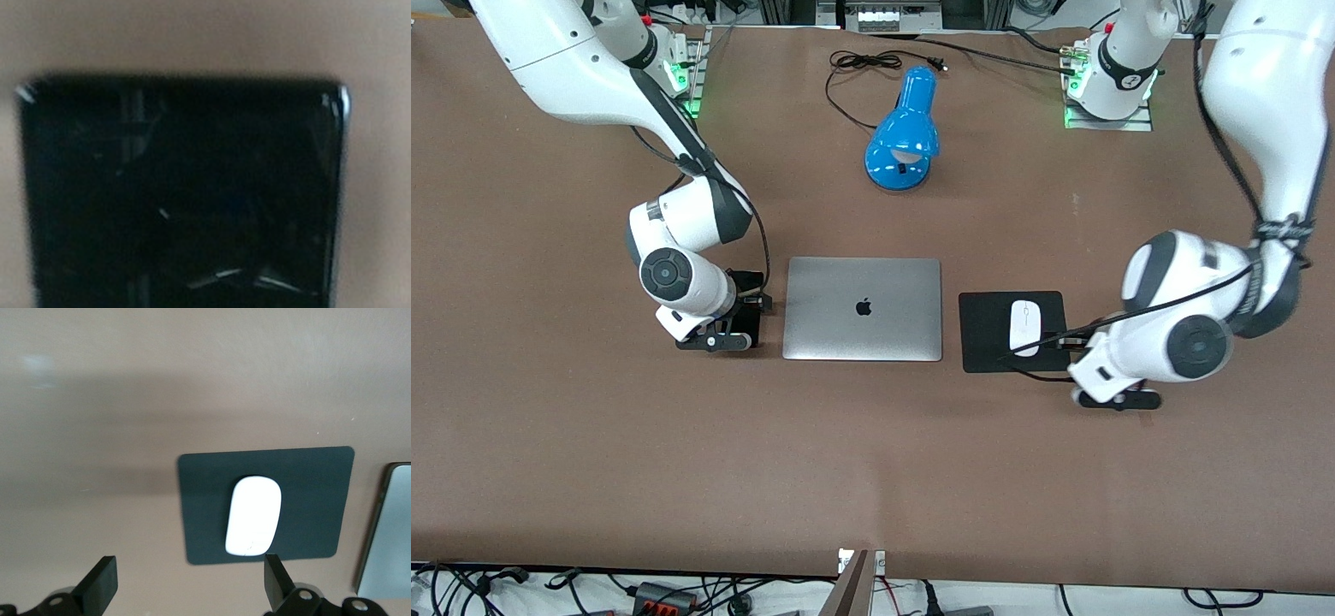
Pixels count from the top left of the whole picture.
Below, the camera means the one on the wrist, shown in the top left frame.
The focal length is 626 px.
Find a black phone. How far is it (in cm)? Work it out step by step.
Pixel: (181, 276)
Endpoints: (36, 304), (332, 304)
Size in pixels = 332 - 36 = 296 px
Physical size ~ 6.9 cm
Depth = focal length * physical size / size in pixels = 626 * 6.9 / 296 = 14.6 cm
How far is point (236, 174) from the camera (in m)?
0.133
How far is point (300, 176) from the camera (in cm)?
13.3
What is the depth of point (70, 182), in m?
0.135
